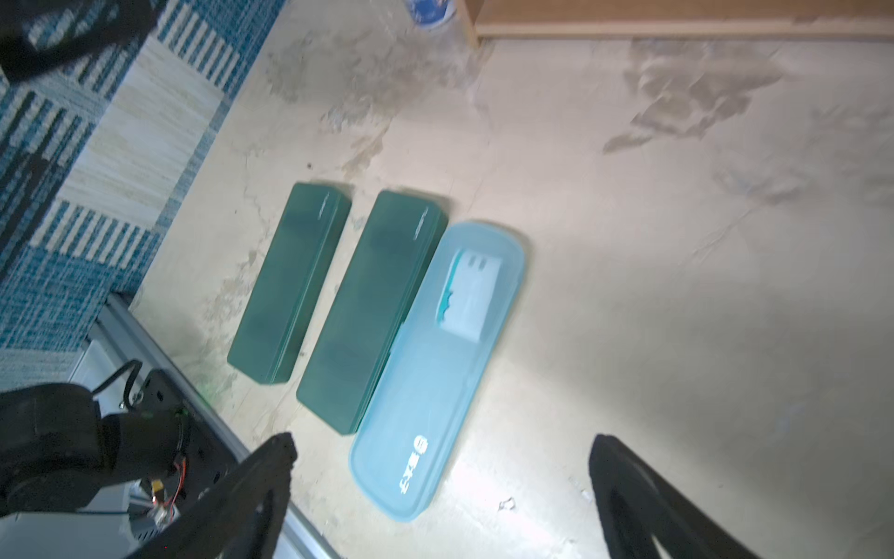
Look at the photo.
Question: Is the breadth of the light blue pencil case near [448, 334] smaller than 10 centimeters? Return a boolean.
Answer: true

